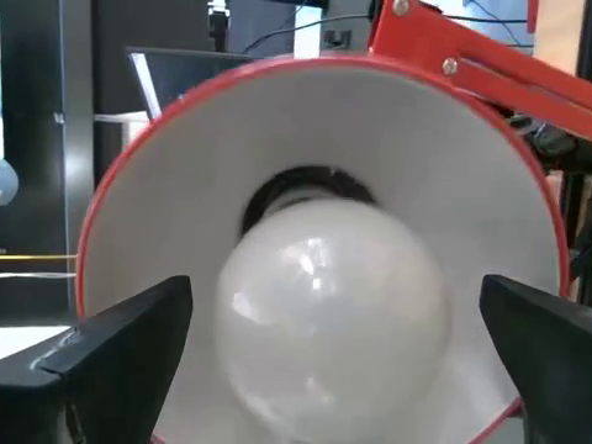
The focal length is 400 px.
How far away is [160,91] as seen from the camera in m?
0.922

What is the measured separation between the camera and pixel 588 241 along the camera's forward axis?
557mm

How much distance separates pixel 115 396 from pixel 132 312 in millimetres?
16

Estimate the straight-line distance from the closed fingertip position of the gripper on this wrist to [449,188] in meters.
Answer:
0.045

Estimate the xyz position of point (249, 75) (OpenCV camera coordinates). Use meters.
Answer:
(-0.011, -0.035, 0.096)

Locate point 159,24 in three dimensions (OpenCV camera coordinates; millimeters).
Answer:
(-961, -1396, 2819)

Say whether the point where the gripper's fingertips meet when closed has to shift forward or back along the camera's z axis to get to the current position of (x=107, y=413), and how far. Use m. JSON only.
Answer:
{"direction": "back", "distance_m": 0.039}

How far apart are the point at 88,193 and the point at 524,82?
10.233 ft

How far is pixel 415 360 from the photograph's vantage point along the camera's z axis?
103 millimetres

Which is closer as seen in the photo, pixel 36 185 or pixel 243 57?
pixel 243 57

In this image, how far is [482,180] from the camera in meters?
0.111

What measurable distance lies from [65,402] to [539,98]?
206mm

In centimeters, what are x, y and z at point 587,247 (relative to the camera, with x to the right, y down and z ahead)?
(41.4, 3.6, 55.6)

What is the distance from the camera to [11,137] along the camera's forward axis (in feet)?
9.027

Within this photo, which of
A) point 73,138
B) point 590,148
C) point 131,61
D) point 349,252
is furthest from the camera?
point 73,138

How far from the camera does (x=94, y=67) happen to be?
279.6cm

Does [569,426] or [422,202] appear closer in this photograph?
[569,426]

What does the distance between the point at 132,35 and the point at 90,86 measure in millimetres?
466

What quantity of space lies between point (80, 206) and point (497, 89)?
313.9cm

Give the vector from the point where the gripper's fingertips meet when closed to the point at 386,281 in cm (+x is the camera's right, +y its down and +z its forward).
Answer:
(1.1, -0.3, -0.5)

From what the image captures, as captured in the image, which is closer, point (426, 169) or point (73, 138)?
point (426, 169)

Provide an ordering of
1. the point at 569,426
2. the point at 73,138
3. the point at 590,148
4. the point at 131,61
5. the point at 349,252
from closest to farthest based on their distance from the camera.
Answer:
the point at 569,426 < the point at 349,252 < the point at 590,148 < the point at 131,61 < the point at 73,138

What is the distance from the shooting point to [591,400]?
0.070 m

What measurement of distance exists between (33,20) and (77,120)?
68.8 cm

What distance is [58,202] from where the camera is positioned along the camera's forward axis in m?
2.843

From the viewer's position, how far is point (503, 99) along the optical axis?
176 millimetres

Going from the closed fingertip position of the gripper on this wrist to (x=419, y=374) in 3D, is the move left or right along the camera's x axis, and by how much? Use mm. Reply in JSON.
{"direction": "right", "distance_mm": 21}
